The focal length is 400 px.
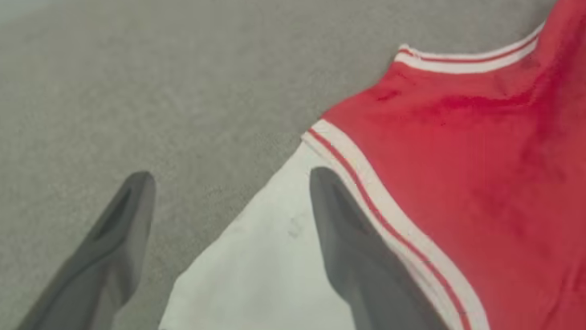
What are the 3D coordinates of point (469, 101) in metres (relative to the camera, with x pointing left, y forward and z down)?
(-0.111, 0.261, -0.041)

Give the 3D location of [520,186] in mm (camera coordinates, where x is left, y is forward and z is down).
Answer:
(-133, 243, 13)

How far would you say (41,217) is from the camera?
0.206m

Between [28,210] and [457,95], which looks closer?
[28,210]

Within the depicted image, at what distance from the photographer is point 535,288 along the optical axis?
8.05 inches

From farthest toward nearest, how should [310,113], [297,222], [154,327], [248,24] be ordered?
[248,24] → [310,113] → [297,222] → [154,327]

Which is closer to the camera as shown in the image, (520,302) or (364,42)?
(520,302)

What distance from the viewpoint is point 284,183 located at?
22.6cm

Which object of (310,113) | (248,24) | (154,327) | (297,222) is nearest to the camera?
(154,327)

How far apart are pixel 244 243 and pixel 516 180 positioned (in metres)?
0.166

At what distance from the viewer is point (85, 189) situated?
0.215 m

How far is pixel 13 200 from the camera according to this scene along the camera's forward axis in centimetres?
20.9

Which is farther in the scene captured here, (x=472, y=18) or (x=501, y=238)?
(x=472, y=18)

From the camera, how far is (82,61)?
0.268 metres

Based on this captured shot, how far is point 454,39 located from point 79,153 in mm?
272

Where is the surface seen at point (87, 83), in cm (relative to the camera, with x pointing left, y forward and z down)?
(14.1, 25.6, -5.6)

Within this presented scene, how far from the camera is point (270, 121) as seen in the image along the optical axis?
9.72 inches

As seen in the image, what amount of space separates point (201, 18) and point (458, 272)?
24.4cm

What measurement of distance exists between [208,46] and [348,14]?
0.110 m

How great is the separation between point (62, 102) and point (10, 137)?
0.127 feet

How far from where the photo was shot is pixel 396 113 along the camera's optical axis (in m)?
0.251

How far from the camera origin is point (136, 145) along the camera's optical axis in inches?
9.14

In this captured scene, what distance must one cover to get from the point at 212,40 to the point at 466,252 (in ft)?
0.704
